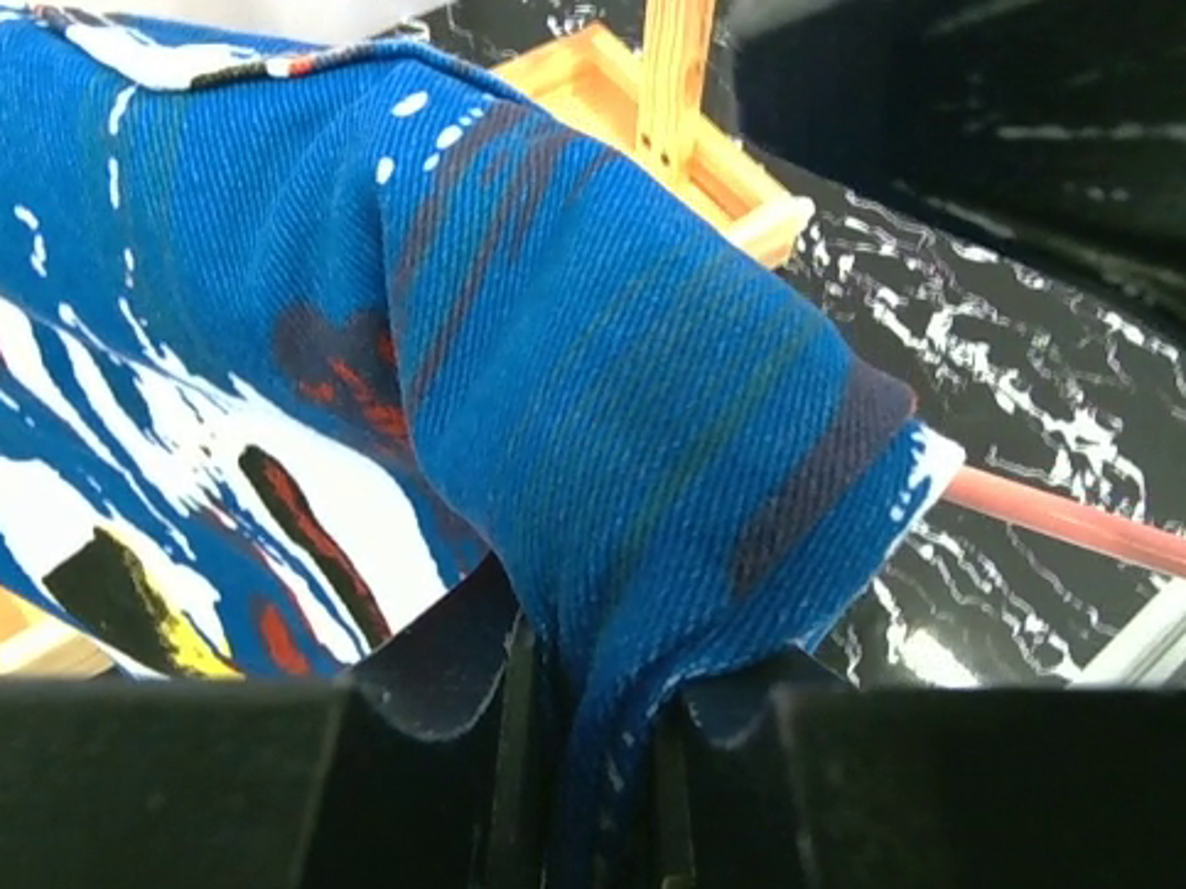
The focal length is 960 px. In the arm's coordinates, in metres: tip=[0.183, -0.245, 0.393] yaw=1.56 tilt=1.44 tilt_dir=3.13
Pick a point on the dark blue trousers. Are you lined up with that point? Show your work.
Dark blue trousers: pixel (440, 330)
Spot straight below the gripper: (602, 511)
Gap right in the picture ≈ -0.018 m
Gap up in the picture ≈ -0.003 m
Picture right, in the arm's axes = (cos(yaw), sin(yaw)) = (cos(1.56), sin(1.56)) = (0.011, 1.000)
Picture up, in the arm's axes = (-sin(yaw), cos(yaw)) = (-1.000, 0.011)
Move = gap right × picture right + gap up × picture up = -0.018 × (0.011, 1.000) + (-0.003) × (-1.000, 0.011) = (0.003, -0.018) m
New position = tip + move = (0.183, -0.245) + (0.003, -0.018) = (0.186, -0.263) m
Length of the move = √(0.003² + (-0.018)²) = 0.018 m
Lined up (within 0.02 m)? 0.018 < 0.02, so yes
